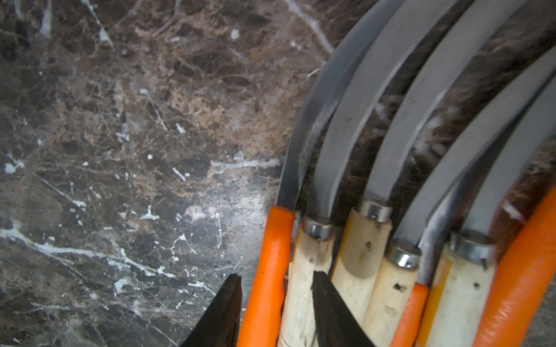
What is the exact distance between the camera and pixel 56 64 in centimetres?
11.3

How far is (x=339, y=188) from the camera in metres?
0.11

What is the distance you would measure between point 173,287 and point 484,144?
0.706 feet

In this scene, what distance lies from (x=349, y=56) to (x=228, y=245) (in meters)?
0.13

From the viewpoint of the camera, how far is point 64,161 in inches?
5.28

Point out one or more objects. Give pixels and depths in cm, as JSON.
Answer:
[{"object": "outermost orange handle", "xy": [267, 270], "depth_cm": 12.1}]

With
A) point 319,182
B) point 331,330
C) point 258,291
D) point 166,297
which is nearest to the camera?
point 331,330

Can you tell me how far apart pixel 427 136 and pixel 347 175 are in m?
0.04

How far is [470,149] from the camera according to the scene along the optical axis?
0.289 feet

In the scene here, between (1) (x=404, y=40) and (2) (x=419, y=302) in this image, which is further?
(2) (x=419, y=302)

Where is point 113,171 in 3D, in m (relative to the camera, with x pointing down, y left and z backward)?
(0.000, 0.111, -0.131)

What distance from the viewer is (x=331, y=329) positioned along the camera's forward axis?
0.07 meters

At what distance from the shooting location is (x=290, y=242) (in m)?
0.12

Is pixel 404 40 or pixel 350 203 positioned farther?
pixel 350 203

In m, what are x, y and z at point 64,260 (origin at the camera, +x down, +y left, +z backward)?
(0.071, 0.185, -0.168)

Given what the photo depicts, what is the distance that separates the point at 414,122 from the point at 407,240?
58 mm

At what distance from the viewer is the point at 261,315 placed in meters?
0.13

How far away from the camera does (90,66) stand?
0.11 metres
